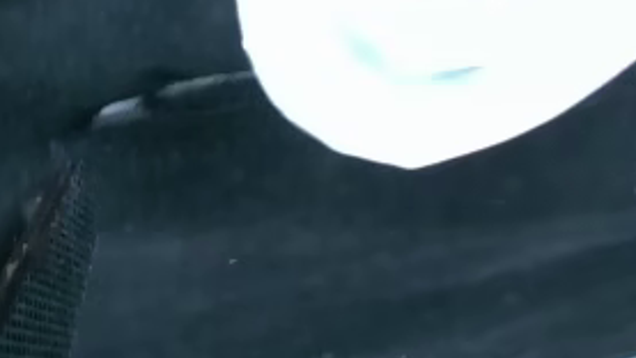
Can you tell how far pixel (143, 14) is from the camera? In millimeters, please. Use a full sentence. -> The depth of pixel (143, 14) is 162 millimeters.
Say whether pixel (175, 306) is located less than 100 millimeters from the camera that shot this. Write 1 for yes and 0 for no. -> 0
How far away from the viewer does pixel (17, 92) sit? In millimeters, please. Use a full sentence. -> Measured from the camera, pixel (17, 92) is 165 millimeters away.
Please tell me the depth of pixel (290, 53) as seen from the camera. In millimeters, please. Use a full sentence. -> The z-distance from the camera to pixel (290, 53) is 140 millimeters.
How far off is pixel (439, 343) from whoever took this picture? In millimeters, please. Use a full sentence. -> Measured from the camera, pixel (439, 343) is 315 millimeters away.
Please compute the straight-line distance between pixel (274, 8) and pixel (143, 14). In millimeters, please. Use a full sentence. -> The distance of pixel (274, 8) from pixel (143, 14) is about 42 millimeters.
